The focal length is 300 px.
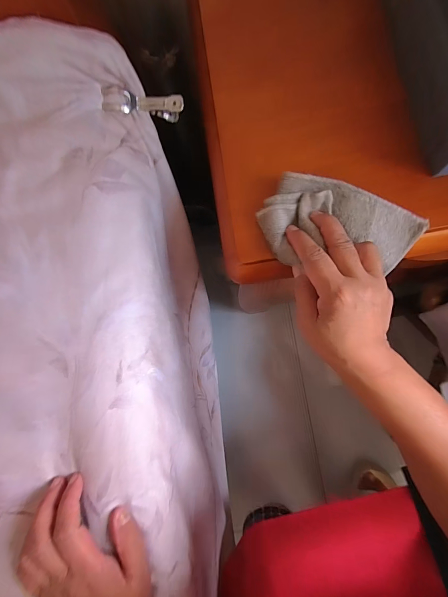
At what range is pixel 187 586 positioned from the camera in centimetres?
27.7

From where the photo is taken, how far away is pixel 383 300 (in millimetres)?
246

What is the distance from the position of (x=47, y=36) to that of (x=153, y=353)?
306mm

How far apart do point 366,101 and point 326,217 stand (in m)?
0.139

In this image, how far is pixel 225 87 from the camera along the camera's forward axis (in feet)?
1.061

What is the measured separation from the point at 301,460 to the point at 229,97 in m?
0.822

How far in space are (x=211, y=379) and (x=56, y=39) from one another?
461mm

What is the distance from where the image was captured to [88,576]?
0.743 feet

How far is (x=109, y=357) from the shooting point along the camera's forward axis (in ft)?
0.860

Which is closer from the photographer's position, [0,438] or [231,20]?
[0,438]

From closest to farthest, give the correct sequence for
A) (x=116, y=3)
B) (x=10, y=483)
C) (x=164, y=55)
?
(x=10, y=483), (x=116, y=3), (x=164, y=55)

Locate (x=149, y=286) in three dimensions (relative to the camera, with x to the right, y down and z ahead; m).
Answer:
(-0.076, -0.012, 0.305)

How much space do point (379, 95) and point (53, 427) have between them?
0.436 metres

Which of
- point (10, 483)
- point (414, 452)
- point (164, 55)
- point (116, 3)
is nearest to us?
point (414, 452)

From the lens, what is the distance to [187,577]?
0.278 metres

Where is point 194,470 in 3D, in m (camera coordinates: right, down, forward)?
(-0.037, 0.214, 0.373)

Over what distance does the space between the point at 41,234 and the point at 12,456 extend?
0.667ft

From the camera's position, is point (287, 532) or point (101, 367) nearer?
point (101, 367)

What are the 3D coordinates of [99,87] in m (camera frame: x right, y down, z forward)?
(-0.126, -0.214, 0.303)

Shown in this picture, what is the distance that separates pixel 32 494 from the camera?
261mm

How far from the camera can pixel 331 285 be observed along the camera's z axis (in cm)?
23.9

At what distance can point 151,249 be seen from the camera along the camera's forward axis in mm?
316
